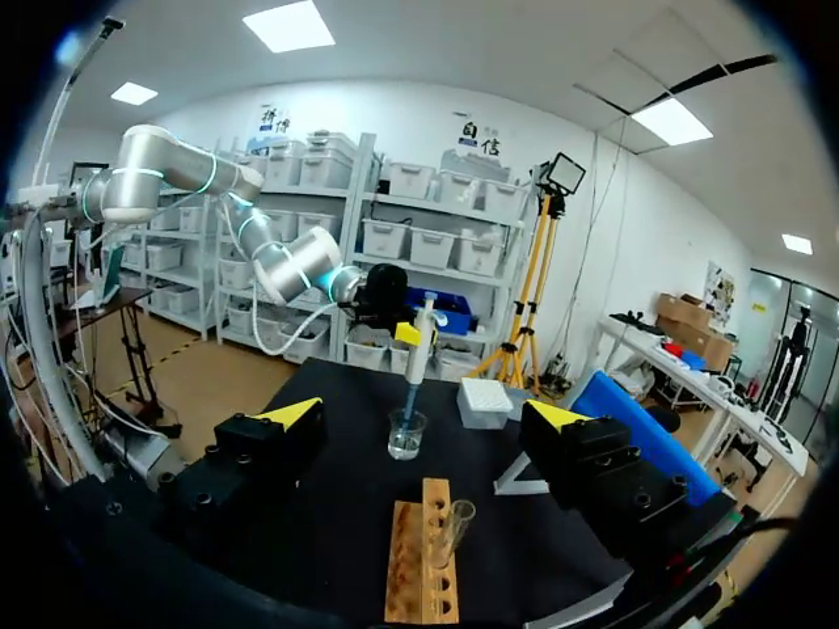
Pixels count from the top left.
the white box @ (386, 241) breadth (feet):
0.8
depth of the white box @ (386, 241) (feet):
5.7
